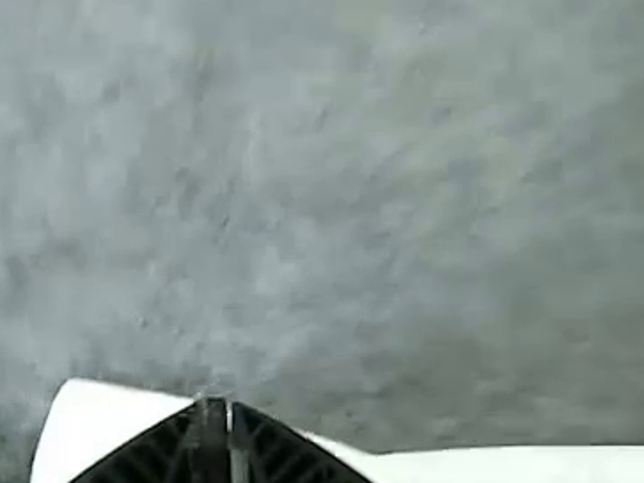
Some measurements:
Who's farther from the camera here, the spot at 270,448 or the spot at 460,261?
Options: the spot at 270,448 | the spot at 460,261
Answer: the spot at 460,261
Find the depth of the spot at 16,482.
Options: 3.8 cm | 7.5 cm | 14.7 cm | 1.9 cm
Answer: 14.7 cm
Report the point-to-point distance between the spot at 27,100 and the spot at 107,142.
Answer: 1.7 cm
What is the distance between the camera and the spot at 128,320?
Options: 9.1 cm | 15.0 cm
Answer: 15.0 cm
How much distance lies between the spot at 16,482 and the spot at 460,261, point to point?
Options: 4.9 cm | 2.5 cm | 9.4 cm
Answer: 9.4 cm
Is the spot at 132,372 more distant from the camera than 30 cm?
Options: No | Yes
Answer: No
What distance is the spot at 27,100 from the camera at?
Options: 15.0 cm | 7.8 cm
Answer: 15.0 cm
